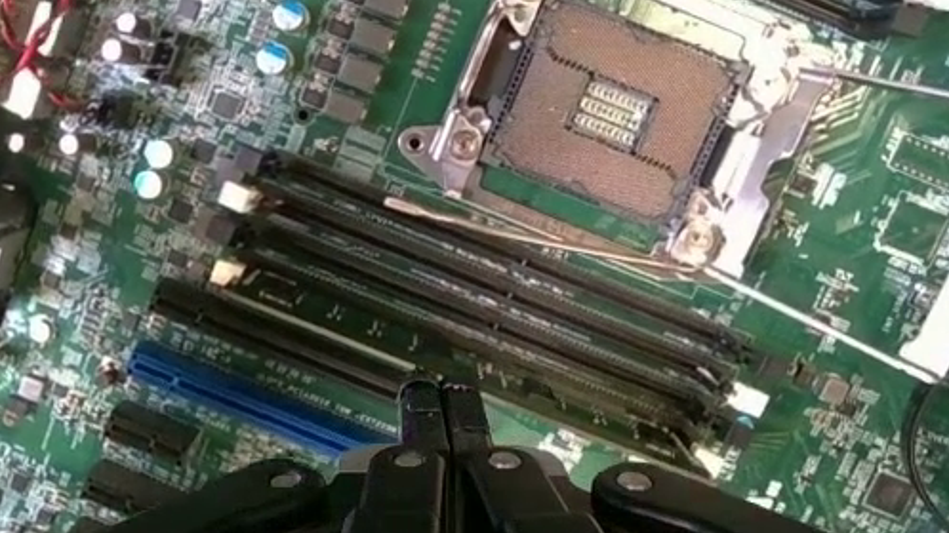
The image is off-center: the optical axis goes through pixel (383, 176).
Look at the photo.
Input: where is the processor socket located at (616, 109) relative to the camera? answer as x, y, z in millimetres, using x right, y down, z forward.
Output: (64, -18, 207)
